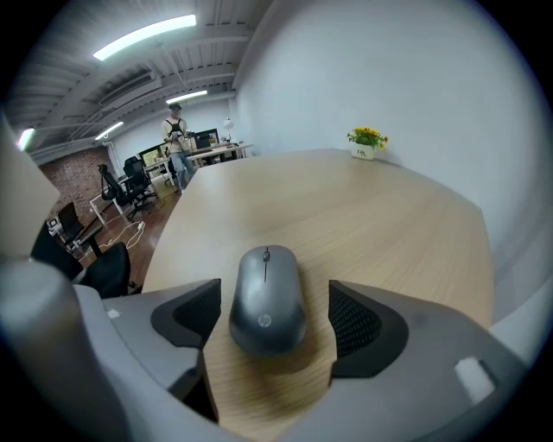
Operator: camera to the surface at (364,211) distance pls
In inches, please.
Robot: Maybe 8.6 in.
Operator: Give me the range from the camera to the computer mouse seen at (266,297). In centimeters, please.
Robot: Estimated at 7.9 cm.
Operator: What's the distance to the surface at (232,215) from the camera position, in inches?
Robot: Roughly 9.4 in.
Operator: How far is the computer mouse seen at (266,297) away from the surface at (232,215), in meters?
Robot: About 0.186 m apart.
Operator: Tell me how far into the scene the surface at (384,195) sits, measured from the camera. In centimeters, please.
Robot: 26.4 cm.
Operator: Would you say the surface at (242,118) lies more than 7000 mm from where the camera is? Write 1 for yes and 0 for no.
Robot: 0
